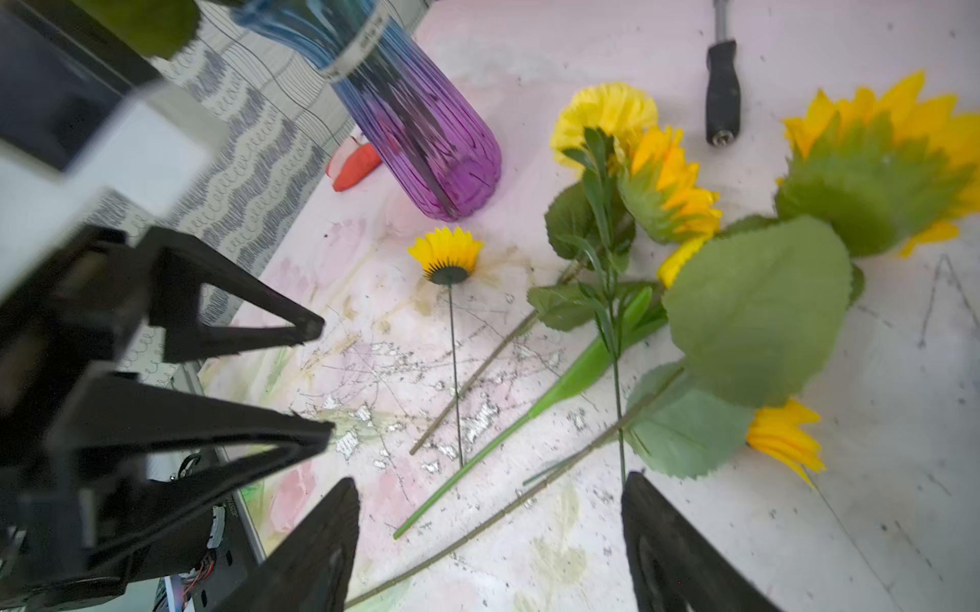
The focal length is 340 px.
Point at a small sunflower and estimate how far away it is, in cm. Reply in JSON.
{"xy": [447, 251], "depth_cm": 30.3}
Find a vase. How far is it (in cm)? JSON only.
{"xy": [430, 136], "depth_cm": 28.7}
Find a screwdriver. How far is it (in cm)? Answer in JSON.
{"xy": [723, 107], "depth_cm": 24.8}
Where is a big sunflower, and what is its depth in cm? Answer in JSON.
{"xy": [883, 175], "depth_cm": 15.1}
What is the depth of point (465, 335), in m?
0.311
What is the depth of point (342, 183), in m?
0.501
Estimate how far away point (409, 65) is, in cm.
26.0
